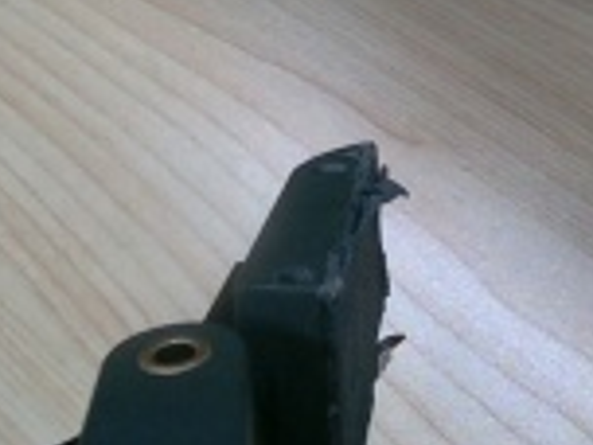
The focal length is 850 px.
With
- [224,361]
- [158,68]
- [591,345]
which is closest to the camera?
[224,361]

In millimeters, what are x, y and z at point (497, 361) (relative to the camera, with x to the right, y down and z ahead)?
(40, 28, 167)

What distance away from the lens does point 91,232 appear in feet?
0.681

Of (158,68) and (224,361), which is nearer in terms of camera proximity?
(224,361)

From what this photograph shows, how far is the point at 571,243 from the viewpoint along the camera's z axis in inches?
6.85

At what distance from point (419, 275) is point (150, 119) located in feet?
0.267

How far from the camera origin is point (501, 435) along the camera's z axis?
0.161m

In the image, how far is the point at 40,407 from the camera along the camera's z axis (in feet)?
0.626

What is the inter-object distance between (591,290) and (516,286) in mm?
15

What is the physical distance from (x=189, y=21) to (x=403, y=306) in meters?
0.102

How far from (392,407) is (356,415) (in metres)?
0.088

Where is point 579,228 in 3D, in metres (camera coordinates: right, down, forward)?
(0.061, 0.001, 0.175)

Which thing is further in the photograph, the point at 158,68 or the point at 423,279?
the point at 158,68

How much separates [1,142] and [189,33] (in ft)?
0.174

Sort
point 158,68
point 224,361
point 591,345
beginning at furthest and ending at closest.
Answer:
point 158,68 > point 591,345 > point 224,361

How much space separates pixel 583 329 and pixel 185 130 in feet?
0.350

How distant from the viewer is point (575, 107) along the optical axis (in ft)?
0.618

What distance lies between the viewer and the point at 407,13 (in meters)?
0.214

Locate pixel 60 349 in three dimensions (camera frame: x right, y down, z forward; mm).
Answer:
(-48, 27, 196)

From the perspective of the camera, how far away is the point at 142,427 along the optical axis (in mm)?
66

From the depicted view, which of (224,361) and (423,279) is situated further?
(423,279)

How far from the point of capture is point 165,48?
22.8cm

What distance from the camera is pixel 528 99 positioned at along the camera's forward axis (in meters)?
0.193
